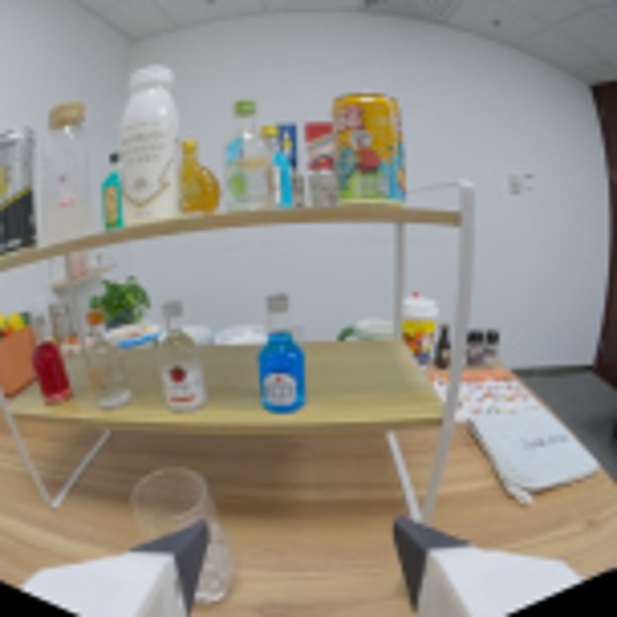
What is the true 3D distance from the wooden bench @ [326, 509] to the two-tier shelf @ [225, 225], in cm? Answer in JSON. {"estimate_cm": 33.2}
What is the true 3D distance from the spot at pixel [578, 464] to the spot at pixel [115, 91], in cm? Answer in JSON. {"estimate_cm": 259.8}
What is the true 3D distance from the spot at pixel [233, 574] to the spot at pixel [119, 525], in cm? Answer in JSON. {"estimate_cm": 16.7}
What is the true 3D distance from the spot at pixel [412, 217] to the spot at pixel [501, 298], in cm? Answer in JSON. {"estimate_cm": 227.4}
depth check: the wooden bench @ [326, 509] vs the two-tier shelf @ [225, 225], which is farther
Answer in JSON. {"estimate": "wooden bench"}
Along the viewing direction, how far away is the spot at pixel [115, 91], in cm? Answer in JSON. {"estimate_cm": 164.6}
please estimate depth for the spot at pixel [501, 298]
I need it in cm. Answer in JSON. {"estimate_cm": 215.3}
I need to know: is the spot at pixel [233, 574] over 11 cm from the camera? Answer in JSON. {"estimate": true}
